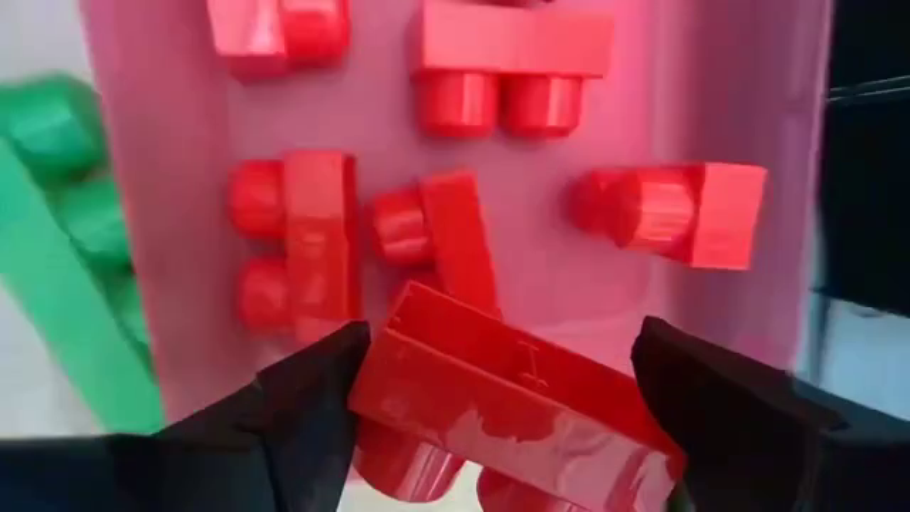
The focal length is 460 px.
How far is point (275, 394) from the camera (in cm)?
6.8
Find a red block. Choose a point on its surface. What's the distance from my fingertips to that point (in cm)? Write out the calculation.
Where the fingertips would meet: at (501, 336), depth ≈ 10.9 cm
Red block: at (469, 384), depth ≈ 7.9 cm
Forward = object depth − fingertip depth = 7.9 − 10.9 = -3.0 cm
Right of the fingertips ≈ -0.8 cm
Down from the fingertips ≈ 0.3 cm
Total distance = √(forward² + right² + down²) = √((-3.0)² + (-0.8)² + 0.3²) = 3.1 cm
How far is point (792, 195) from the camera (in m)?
0.145
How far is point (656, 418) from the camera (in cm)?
9.1
